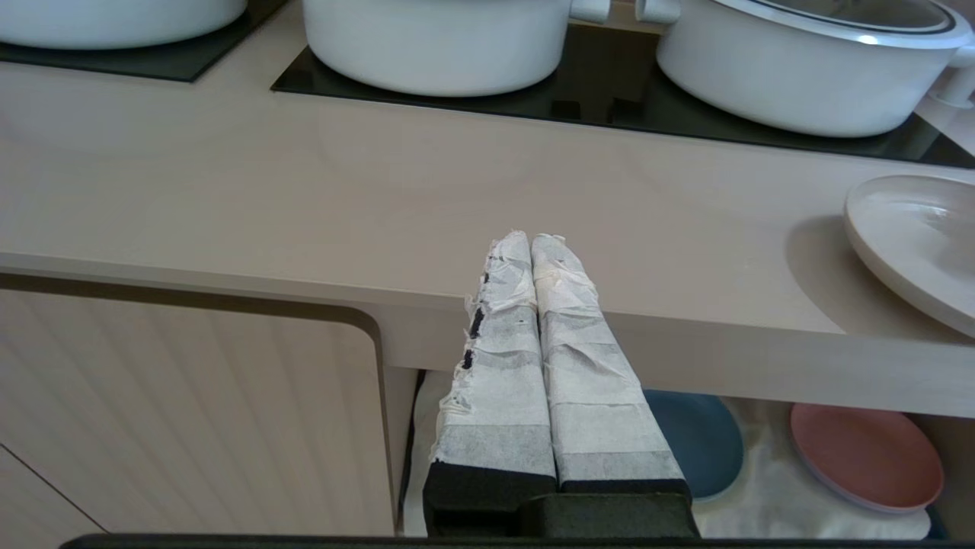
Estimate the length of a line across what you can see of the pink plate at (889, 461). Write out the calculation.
True span ≈ 20.2 cm
Edge pixels: (798, 453), (941, 466)
Span in pixels = √((941 − 798)² + (466 − 453)²) = 144 px
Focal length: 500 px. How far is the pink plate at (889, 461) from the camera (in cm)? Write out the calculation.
Depth = focal length × true span ÷ span in pixels = 500 × 20.2 ÷ 144 = 70.1 cm
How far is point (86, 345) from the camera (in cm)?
39.1
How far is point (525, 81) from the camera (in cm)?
56.7
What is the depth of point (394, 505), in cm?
59.7
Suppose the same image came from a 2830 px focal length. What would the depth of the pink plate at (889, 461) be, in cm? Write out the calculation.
Depth = focal length × true span ÷ span in pixels = 2830 × 20.2 ÷ 144 = 397.0 cm
